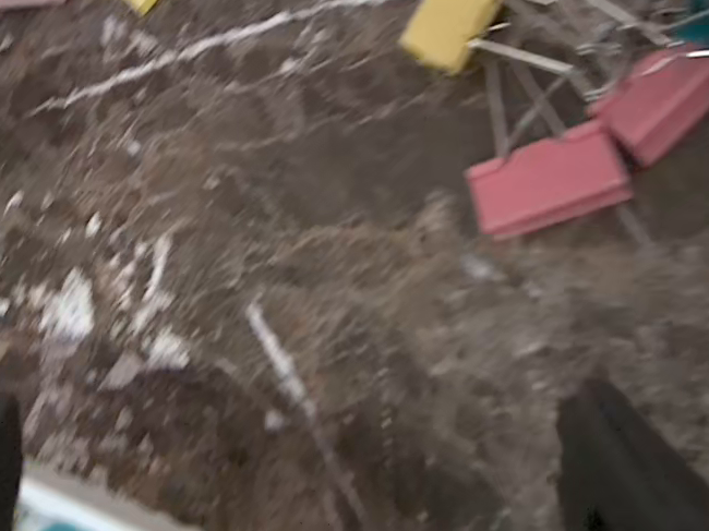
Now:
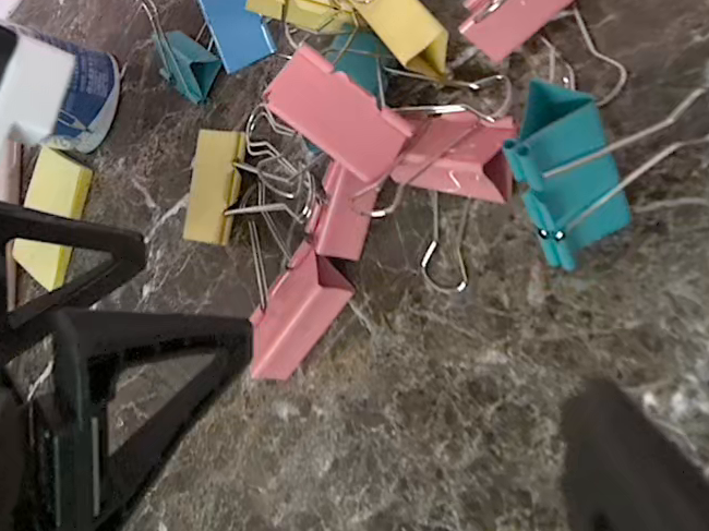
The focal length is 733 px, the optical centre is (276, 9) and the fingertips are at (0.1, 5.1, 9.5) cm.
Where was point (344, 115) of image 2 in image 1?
out of view
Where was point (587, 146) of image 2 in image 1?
out of view
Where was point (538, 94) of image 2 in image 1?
out of view
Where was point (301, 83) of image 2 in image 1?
out of view
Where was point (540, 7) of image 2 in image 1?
out of view
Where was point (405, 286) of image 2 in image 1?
out of view
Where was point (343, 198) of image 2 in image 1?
[685, 104]
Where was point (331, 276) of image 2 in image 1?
[623, 171]
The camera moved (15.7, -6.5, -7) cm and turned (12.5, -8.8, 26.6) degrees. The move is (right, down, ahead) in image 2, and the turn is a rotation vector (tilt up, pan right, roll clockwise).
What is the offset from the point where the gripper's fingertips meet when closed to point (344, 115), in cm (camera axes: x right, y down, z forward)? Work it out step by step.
Same point in image 1: out of view, so can't triangulate
Depth ≈ 26.3 cm
Right of the camera ≈ 2.4 cm
Down from the camera ≈ 3.5 cm
Offset = (right, down, depth) - fingertips = (2.4, 3.5, 26.3) - (0.1, 5.1, 9.5) = (2.3, -1.6, 16.8) cm
Between the fingers? no
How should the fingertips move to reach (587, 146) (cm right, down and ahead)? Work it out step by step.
Same point in image 1: out of view, so can't triangulate
Depth ≈ 20.4 cm
Right of the camera ≈ 8.7 cm
Down from the camera ≈ 3.6 cm
Offset = (right, down, depth) - fingertips = (8.7, 3.6, 20.4) - (0.1, 5.1, 9.5) = (8.6, -1.5, 10.9) cm
Between the fingers? no
